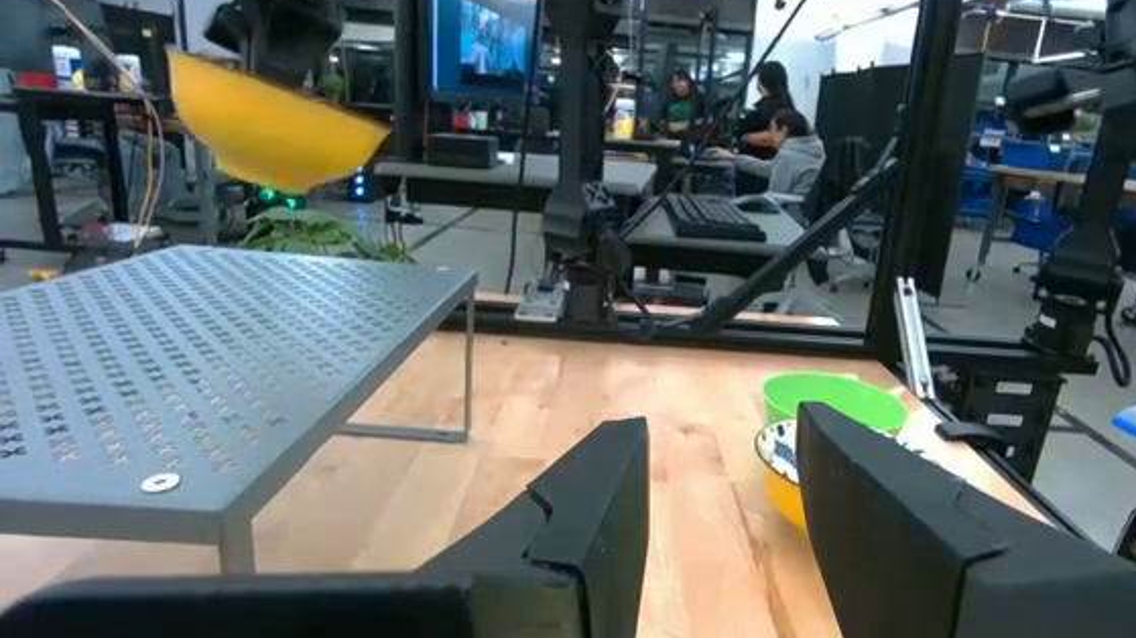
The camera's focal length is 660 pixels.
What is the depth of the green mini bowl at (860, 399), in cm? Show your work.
Physical size ≈ 11.9 cm
Edges: (766, 395), (905, 407)
Size in pixels = sqrt((905 - 766)^2 + (407 - 395)^2) = 140 px
Depth = focal length * physical size / size in pixels = 660 * 11.9 / 140 = 56.1 cm
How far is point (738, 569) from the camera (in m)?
0.402
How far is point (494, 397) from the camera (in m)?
0.610
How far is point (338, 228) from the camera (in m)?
0.683
